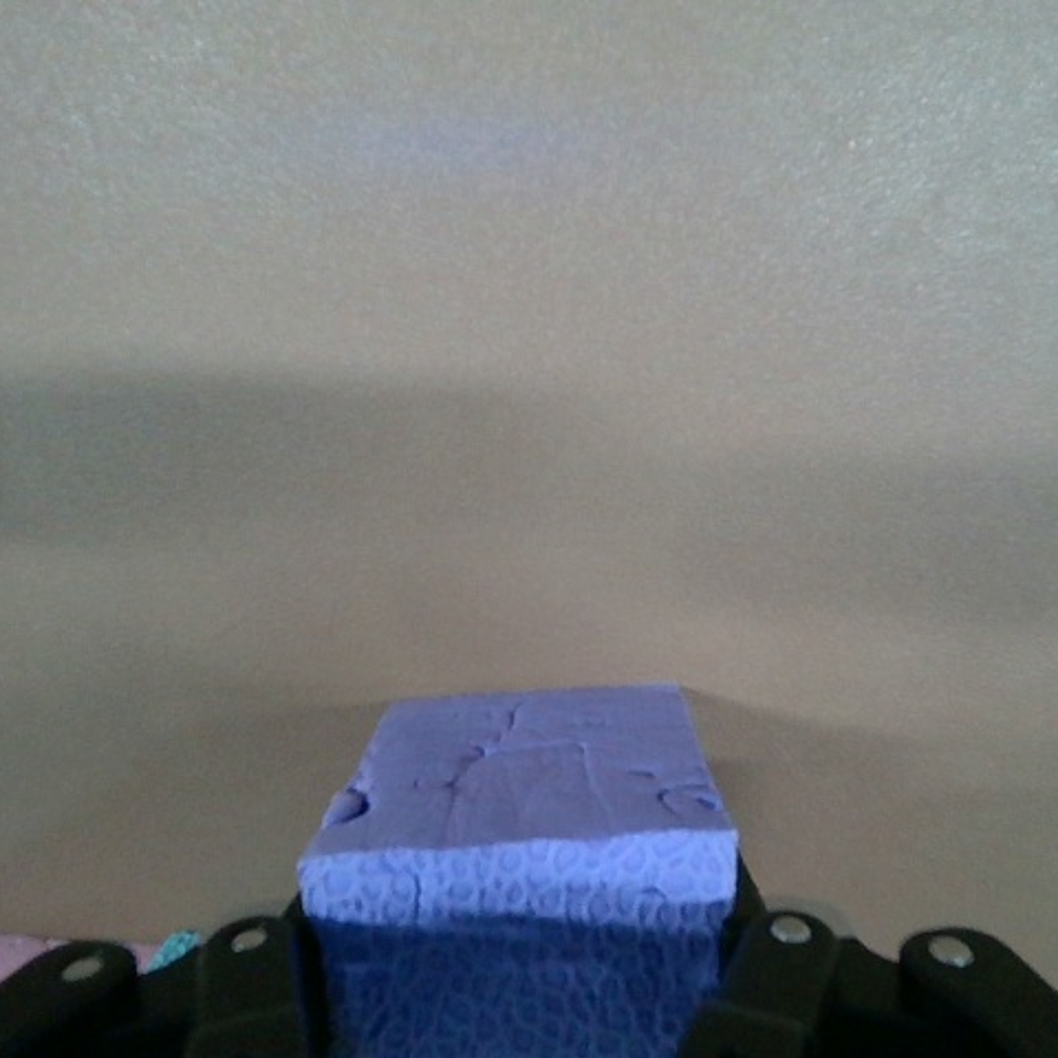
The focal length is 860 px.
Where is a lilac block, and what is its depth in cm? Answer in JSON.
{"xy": [519, 871], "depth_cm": 11.3}
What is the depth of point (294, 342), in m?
0.152
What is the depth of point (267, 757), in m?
0.173
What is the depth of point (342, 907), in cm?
11.4
